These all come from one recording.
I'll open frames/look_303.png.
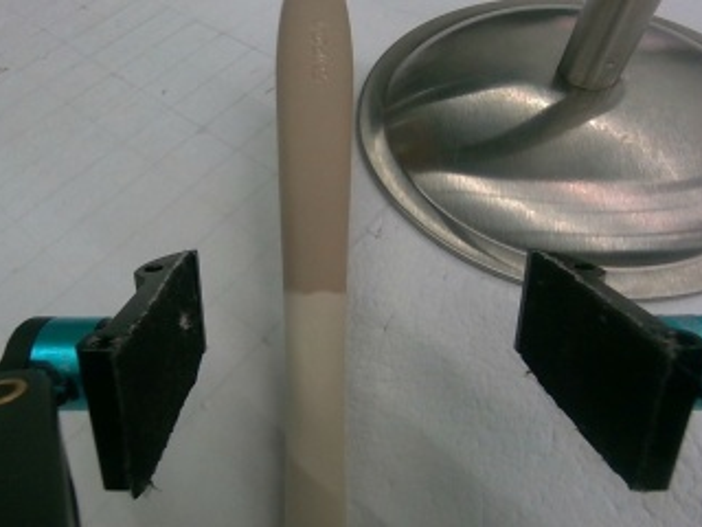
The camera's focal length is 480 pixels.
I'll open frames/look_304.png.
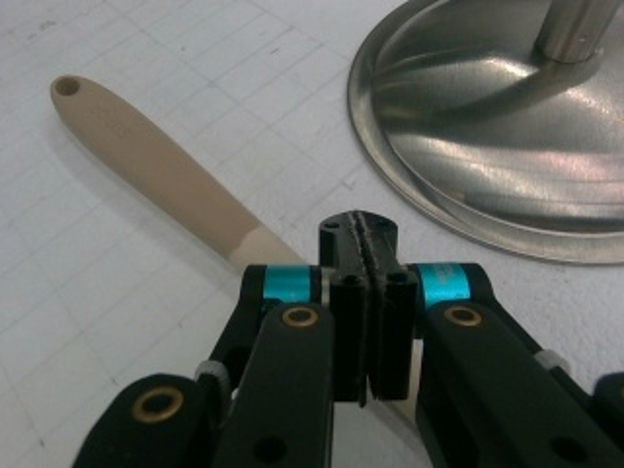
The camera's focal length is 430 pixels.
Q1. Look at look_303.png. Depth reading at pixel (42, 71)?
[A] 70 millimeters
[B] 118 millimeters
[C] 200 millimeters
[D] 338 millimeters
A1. [C]

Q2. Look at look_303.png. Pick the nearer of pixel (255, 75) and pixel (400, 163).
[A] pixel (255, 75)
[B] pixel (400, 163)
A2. [B]

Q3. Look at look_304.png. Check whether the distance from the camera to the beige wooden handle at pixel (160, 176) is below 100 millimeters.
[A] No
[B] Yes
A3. [A]

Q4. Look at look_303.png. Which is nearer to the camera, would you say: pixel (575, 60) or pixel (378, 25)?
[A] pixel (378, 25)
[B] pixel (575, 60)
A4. [B]

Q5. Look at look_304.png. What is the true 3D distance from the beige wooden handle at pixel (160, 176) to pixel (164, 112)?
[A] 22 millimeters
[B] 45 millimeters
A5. [B]

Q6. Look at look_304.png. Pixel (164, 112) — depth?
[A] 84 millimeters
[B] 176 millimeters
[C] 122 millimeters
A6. [B]

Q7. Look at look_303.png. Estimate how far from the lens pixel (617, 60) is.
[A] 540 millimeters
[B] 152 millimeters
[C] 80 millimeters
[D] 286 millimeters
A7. [B]

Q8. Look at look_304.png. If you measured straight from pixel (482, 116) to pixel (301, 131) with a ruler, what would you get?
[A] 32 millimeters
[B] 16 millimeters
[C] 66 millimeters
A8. [C]

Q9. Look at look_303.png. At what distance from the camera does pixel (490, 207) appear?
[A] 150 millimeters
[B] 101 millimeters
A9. [A]

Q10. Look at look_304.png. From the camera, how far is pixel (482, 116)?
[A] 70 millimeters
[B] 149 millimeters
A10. [B]

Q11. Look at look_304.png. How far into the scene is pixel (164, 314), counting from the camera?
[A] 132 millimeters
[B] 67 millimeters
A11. [A]

